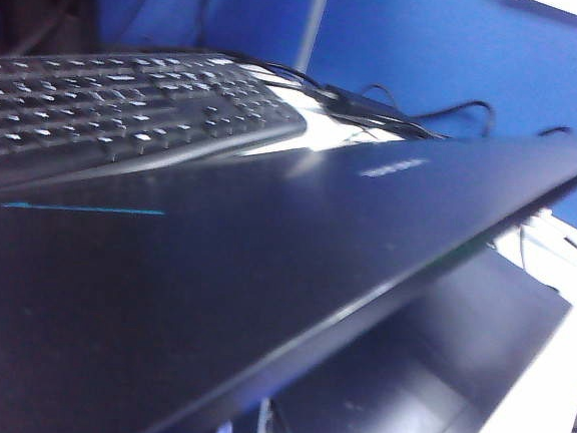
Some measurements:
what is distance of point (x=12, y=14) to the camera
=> 37.6 cm.
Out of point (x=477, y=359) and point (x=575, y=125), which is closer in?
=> Point (x=477, y=359).
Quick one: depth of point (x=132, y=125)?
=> 35.5 cm.
